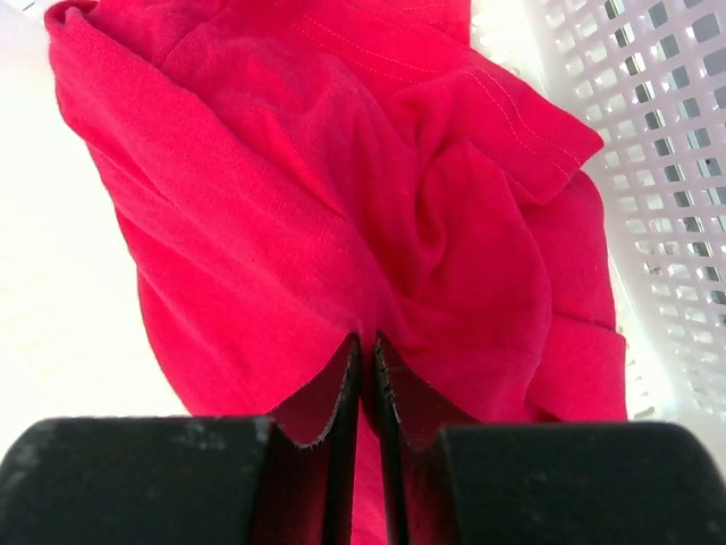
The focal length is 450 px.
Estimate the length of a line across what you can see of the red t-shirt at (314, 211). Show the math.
Physical span ~ 18.9 cm
Endpoints: (120, 227), (596, 190)
Span in the image = sqrt((596 - 120)**2 + (227 - 190)**2) = 477 px
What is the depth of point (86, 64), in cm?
12.8
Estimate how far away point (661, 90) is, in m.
0.16
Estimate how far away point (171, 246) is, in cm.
15.5
